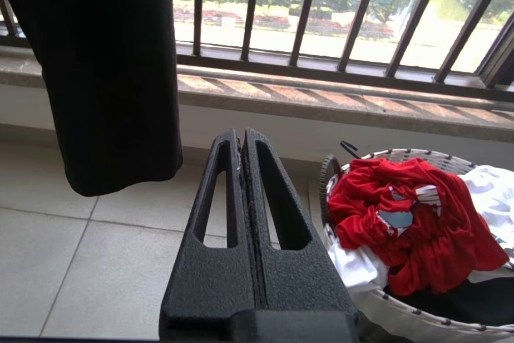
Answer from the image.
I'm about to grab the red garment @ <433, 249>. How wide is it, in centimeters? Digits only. 15.2
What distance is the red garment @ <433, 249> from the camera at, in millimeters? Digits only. 509
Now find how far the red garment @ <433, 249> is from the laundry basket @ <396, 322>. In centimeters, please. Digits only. 12.7
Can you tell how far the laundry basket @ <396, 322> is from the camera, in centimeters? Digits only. 53.7
